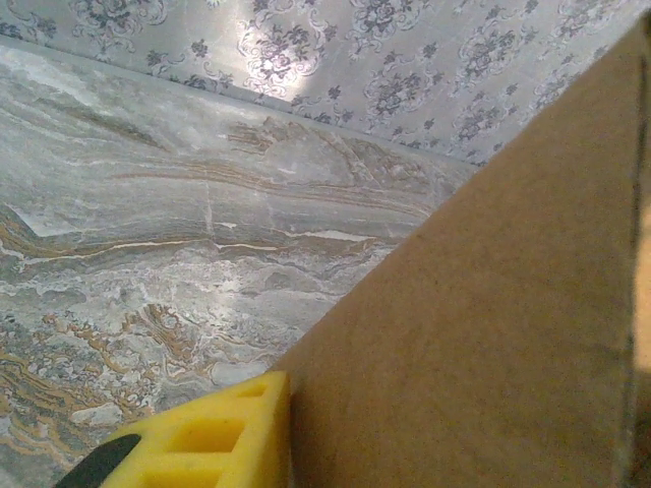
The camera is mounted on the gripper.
- the spot at pixel (283, 53) distance to camera (metres): 0.304
- estimated 3D distance, the spot at pixel (346, 94) to the spot at pixel (333, 256) (metres): 0.169
- the spot at pixel (333, 256) camera range (metres): 0.259
- deeper object, the spot at pixel (427, 214) vs the spot at pixel (50, 297): spot at pixel (427, 214)
- d(the spot at pixel (245, 107), the spot at pixel (110, 79)) (metres): 0.092
- sensor-to-spot at pixel (110, 79) distance (metres): 0.246
- the spot at pixel (245, 107) depth estimate (metres): 0.302
- the spot at pixel (346, 94) camera distance (metres): 0.352
